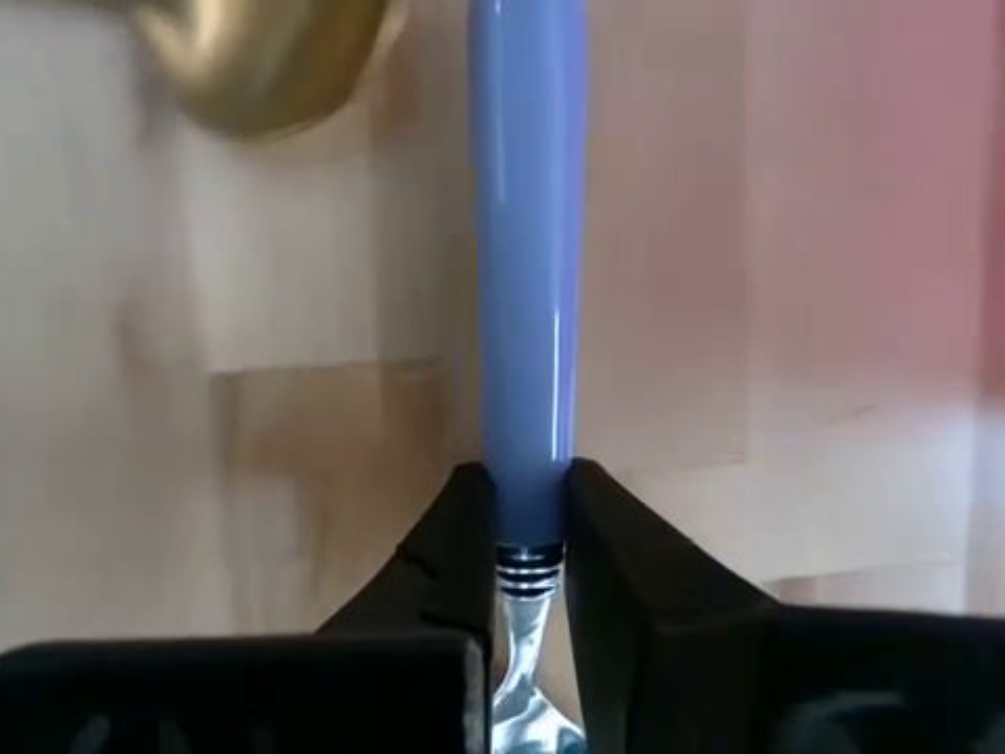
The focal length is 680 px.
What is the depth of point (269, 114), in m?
0.10
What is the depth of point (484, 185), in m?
0.10
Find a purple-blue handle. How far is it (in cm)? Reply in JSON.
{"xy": [530, 32], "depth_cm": 9.1}
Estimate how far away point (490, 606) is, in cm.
6.2
